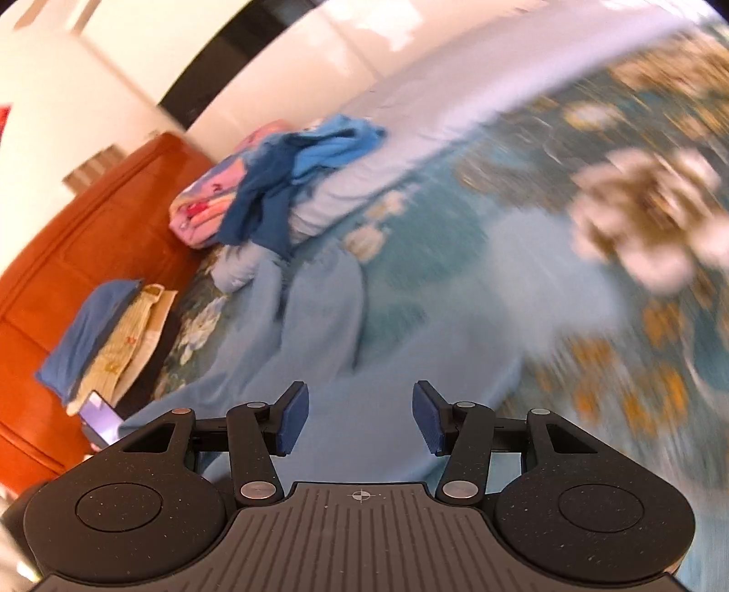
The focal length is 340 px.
Question: At what distance from the camera does the spot at pixel (505,135) appear? Answer in m. Just the number.
Answer: 0.379

Question: I'd like the distance from the camera to the spot at pixel (271,238). Answer in m. Just the number.
Answer: 0.547

Question: Guess how far the spot at pixel (626,140) is from the lens. Answer in m. Just the number.
Answer: 0.224

Question: Is the separation between the spot at pixel (302,146) and the camera under 0.2m?
Answer: No.

Question: I want to know how far the spot at pixel (515,121) is from the camera. Answer in m. Just the number.
Answer: 0.383

